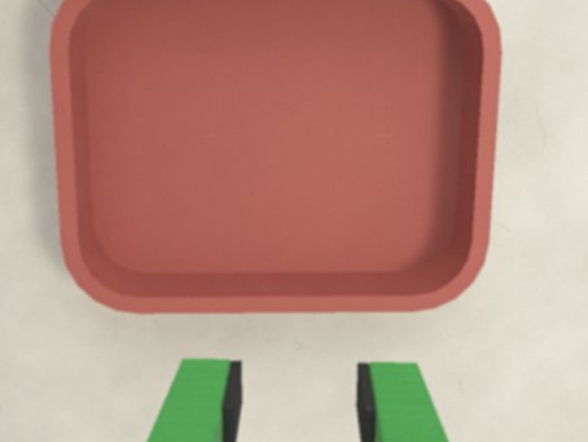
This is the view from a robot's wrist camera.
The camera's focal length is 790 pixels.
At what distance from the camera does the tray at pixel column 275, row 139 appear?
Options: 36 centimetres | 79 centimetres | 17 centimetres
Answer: 36 centimetres
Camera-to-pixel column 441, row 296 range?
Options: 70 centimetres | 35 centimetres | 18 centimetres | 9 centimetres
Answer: 35 centimetres
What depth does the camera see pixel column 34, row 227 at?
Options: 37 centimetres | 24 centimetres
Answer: 37 centimetres
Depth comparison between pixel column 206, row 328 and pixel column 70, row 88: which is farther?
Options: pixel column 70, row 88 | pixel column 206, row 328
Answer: pixel column 206, row 328
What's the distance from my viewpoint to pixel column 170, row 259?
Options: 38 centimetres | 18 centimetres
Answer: 38 centimetres
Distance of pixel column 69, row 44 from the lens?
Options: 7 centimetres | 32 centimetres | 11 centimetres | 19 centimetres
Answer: 32 centimetres
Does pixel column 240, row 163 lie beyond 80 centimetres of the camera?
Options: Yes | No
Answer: No
